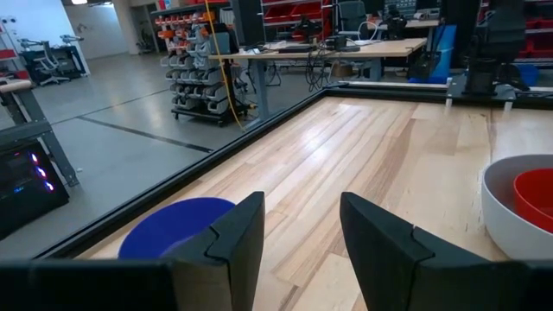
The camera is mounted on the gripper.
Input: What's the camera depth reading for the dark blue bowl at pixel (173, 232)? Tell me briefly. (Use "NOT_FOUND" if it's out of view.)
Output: Approximately 309mm.
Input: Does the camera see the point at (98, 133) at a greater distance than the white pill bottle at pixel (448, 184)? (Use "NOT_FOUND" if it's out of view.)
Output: NOT_FOUND
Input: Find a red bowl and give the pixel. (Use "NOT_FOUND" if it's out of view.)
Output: (535, 194)
